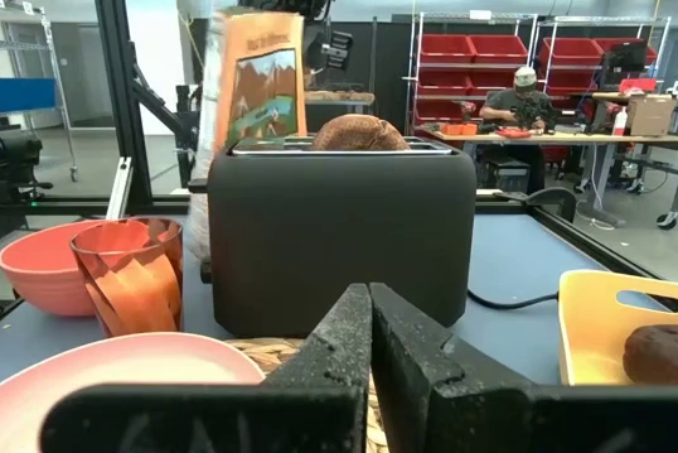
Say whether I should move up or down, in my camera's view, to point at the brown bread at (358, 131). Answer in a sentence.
As shown by the wrist cam, the gripper reaches the brown bread at (358, 131) in aim by moving up.
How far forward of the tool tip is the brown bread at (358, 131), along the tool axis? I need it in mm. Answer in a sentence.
The axial distance from the jaws to the brown bread at (358, 131) is 252 millimetres.
